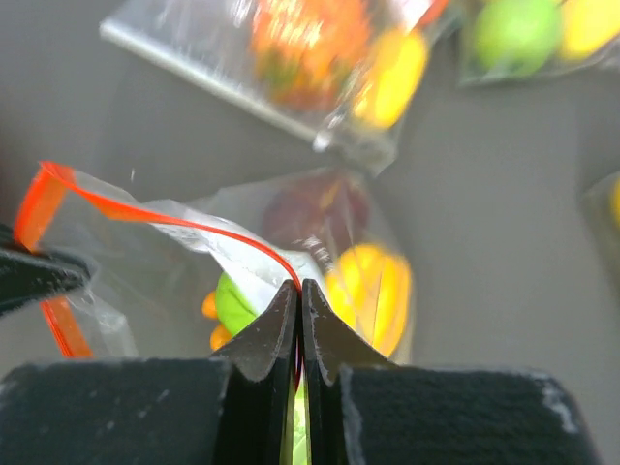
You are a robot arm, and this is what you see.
**Question:** Let me know the depth of pixel (282, 101). Reply in plain English.
**Answer:** 32.0 centimeters, roughly.

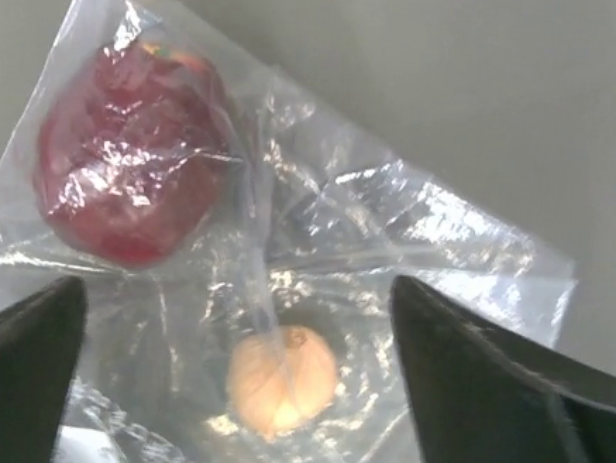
**Question:** Let me know the depth of pixel (144, 233). Reply in plain English.
**Answer:** 20.5 centimeters, roughly.

